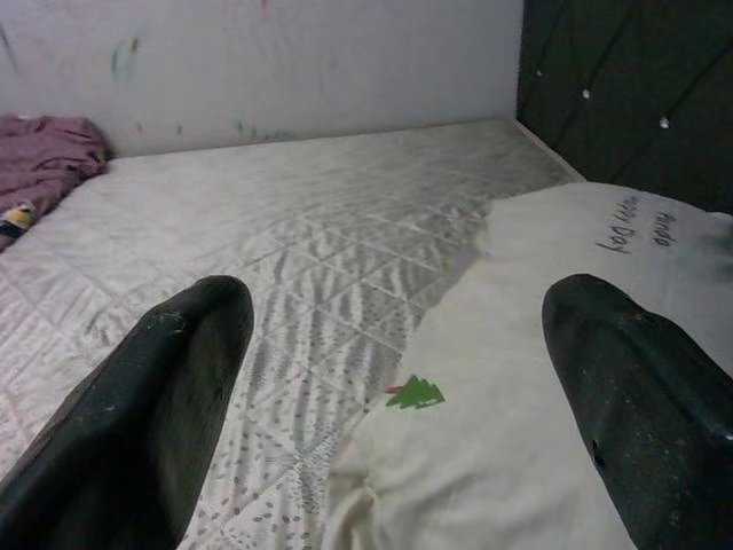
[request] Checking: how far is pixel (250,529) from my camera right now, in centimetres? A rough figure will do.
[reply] Roughly 43 centimetres.
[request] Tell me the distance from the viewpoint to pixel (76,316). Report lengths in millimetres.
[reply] Roughly 739 millimetres.
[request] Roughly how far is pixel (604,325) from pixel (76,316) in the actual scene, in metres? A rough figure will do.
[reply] Roughly 0.83 metres.
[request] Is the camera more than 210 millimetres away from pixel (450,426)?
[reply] Yep.
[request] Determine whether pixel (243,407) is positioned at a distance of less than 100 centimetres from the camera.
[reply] Yep.
